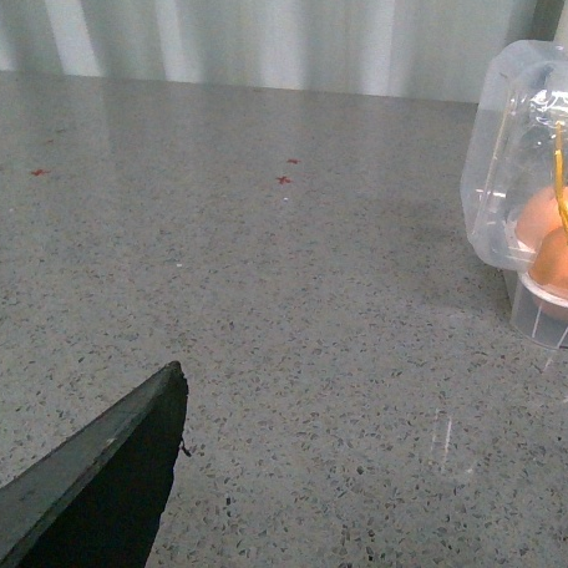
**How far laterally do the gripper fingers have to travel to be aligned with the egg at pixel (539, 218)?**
10 centimeters right

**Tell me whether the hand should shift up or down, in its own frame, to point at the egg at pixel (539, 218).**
down

